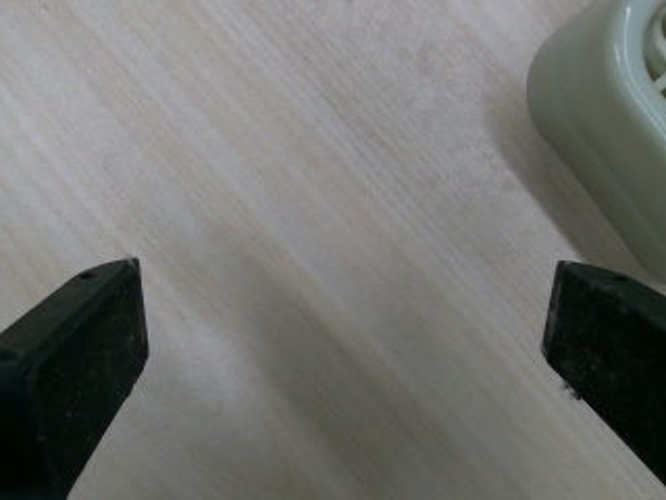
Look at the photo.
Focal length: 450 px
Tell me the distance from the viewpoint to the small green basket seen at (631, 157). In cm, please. 11.0
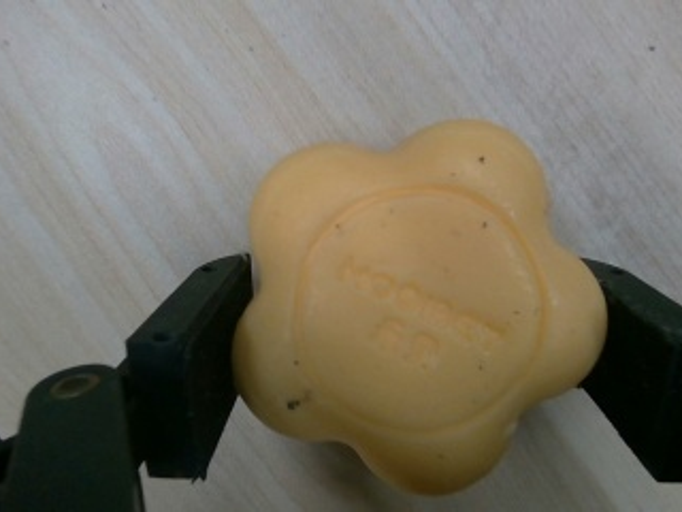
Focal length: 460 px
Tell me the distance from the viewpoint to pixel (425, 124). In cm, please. 10.4
